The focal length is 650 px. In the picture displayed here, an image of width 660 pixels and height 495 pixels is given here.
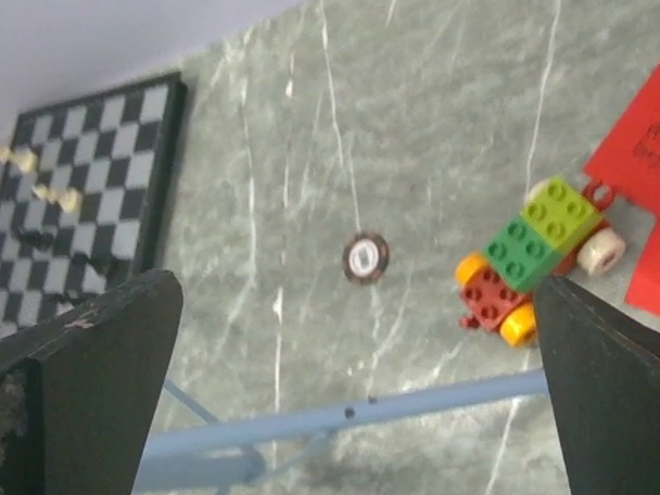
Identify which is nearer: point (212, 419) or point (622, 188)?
point (622, 188)

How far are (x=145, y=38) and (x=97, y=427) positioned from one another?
645 millimetres

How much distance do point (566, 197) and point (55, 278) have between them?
0.547 meters

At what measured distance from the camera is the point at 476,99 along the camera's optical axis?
0.460m

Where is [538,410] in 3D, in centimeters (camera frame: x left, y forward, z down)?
(-12.6, 38.6, 9.8)

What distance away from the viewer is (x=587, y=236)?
36.8cm

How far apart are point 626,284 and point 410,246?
15.4cm

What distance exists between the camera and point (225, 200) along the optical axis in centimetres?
60.1

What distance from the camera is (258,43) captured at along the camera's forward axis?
0.625 meters

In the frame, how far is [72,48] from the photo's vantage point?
0.714m

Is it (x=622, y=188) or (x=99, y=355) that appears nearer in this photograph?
(x=99, y=355)

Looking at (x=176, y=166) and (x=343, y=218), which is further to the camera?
(x=176, y=166)

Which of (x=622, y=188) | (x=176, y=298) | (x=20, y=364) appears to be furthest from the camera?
(x=622, y=188)

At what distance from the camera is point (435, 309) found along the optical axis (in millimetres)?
444

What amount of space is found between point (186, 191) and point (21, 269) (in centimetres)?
24.4

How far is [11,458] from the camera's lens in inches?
3.48

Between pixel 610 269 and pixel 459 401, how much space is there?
124 millimetres

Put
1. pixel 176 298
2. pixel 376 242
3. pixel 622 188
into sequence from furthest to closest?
pixel 376 242 > pixel 622 188 > pixel 176 298

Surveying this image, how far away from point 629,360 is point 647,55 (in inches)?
14.36

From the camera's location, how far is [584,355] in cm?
11.1

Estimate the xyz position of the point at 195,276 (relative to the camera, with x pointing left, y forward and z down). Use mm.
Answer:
(120, 601, 25)

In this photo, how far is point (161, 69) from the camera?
2.355ft

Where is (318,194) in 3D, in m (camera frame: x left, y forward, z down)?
(0.009, 0.533, -0.044)
